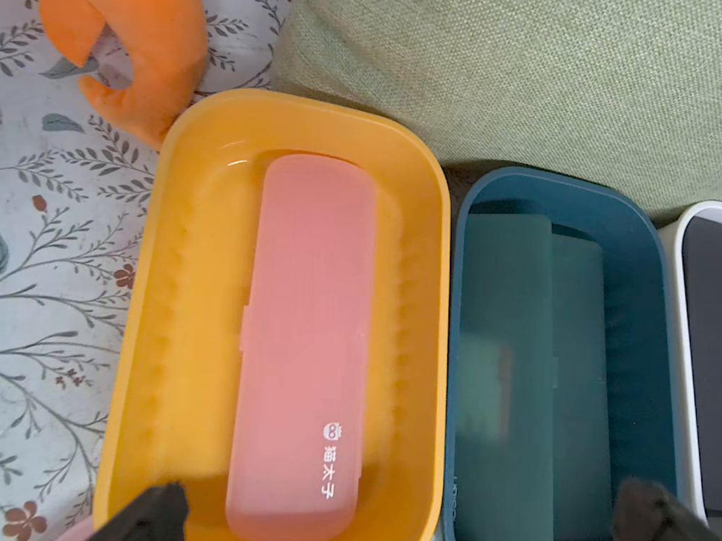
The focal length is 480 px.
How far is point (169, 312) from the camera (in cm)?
26.9
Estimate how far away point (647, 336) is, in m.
0.339
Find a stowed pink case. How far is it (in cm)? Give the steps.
Pixel: (306, 352)
Edges: (239, 345), (368, 356)
Size in the image = sqrt((368 - 239)**2 + (356 - 345)**2) = 129 px
True size ~ 7.5 cm
Distance = focal length * true size / size in the image = 480 * 7.5 / 129 = 27.9 cm
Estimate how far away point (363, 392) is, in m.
0.293
